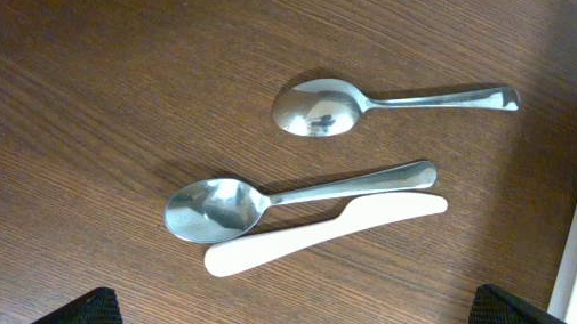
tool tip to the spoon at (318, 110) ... 18.9 centimeters
